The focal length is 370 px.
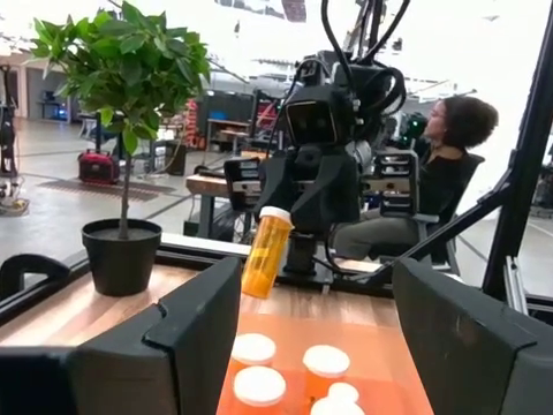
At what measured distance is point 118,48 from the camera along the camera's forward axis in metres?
0.499

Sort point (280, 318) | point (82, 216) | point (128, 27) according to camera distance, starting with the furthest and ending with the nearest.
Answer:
point (82, 216)
point (280, 318)
point (128, 27)

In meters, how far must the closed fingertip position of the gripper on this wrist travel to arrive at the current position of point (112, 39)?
0.510

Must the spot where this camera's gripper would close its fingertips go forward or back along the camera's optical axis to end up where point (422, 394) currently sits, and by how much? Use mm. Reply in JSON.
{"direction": "forward", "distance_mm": 330}

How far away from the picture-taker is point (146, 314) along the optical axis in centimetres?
7.1

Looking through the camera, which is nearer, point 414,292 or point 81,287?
point 414,292

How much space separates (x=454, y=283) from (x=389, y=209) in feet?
0.845

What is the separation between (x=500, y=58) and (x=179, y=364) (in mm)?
5474

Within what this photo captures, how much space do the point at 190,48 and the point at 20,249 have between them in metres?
2.891

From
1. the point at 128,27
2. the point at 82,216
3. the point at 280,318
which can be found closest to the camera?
the point at 128,27

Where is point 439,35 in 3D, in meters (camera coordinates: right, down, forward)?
(2.021, -2.133, 4.531)

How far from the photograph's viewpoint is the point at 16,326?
0.494 m

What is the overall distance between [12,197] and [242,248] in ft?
12.050

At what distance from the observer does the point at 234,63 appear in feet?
15.509

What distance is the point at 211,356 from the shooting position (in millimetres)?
78

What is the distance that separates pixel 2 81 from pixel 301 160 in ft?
14.887

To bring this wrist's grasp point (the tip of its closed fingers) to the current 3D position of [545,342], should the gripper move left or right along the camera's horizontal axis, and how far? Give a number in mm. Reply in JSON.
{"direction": "right", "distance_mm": 29}

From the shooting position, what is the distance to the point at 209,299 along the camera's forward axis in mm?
77

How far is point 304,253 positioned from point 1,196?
152.39 inches

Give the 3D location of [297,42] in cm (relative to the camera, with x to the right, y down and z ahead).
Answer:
(26.6, -202.9, 457.7)

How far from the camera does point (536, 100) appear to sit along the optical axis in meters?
0.612

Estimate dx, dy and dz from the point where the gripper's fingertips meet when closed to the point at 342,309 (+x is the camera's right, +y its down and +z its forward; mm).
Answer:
(101, 157, 533)

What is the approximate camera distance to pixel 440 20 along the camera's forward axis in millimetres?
4437

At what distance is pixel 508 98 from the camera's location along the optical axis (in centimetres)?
447.7

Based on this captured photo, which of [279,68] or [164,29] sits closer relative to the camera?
[164,29]

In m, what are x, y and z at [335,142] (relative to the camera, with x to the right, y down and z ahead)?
(0.055, -0.060, 0.342)
